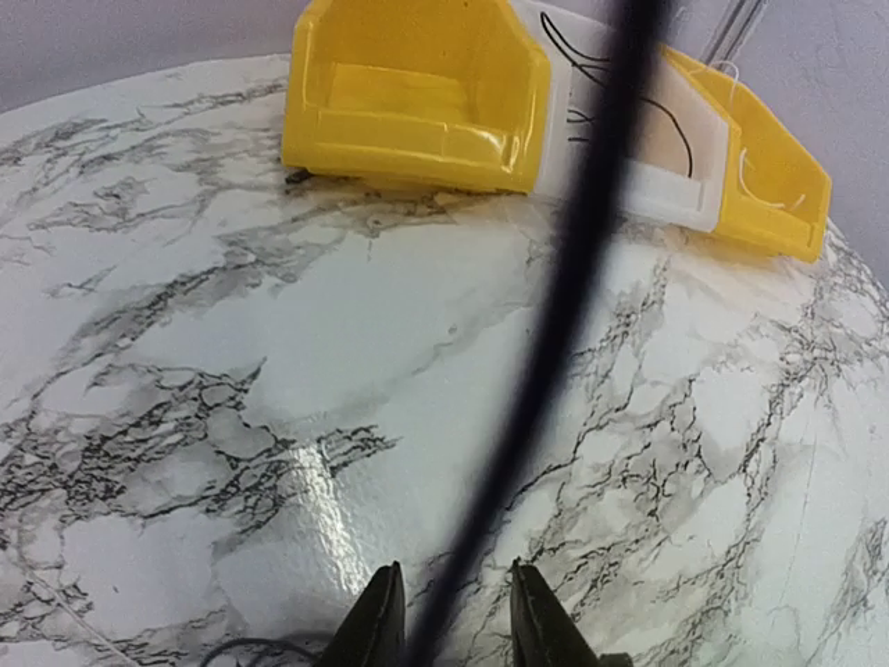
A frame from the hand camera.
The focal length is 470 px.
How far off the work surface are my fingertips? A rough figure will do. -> The drop is 5 centimeters.
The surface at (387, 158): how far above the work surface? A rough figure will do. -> Its height is 3 centimeters.
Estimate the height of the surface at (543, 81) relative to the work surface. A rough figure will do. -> Its height is 7 centimeters.
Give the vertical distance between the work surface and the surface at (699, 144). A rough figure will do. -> It's 6 centimeters up.
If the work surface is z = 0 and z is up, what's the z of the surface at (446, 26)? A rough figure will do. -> It's 5 centimeters up.
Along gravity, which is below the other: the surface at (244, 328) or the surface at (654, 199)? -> The surface at (244, 328) is lower.
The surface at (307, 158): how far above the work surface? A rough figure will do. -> It's 3 centimeters up.
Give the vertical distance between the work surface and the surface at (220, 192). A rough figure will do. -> Its height is 0 centimeters.
